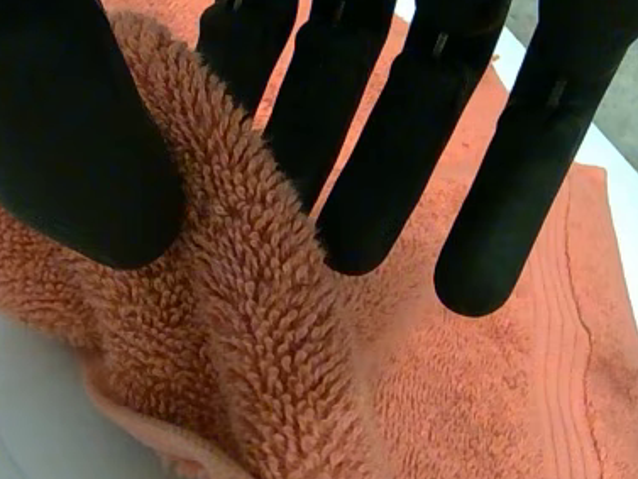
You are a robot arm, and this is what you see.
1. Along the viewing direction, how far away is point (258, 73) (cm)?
Approx. 13.3 cm.
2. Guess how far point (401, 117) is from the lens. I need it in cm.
Approx. 12.7 cm.
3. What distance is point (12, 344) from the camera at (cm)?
Approx. 12.5 cm.
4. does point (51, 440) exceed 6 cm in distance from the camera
Yes.
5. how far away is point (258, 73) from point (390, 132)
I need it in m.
Approx. 0.029 m.
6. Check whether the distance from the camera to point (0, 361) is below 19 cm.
Yes.
